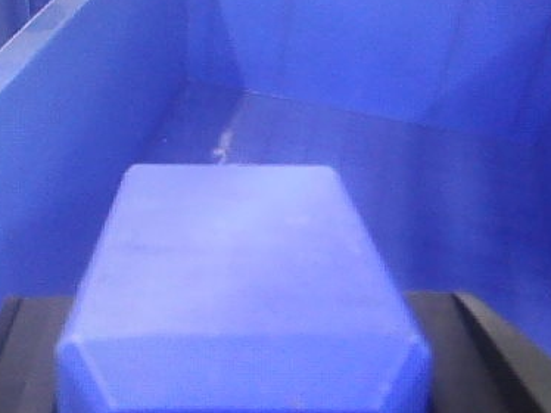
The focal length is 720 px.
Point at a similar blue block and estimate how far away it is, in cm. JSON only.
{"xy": [237, 275], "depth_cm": 8.8}
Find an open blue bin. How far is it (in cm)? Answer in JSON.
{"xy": [401, 9], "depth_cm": 56.9}
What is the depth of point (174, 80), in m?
0.60
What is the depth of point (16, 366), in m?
0.09
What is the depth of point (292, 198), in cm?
11.0
